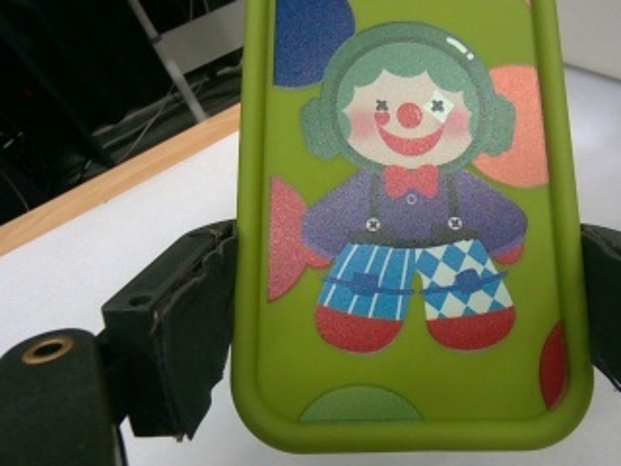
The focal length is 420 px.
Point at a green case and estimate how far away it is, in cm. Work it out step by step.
Pixel: (410, 344)
Edges: (239, 226), (579, 226)
Size in the image = 579 - 239 = 340 px
True size ≈ 6.8 cm
Distance from the camera = focal length * true size / size in the image = 420 * 6.8 / 340 = 8.4 cm
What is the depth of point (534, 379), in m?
0.082
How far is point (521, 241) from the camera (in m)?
0.085
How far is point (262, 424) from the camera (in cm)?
7.7
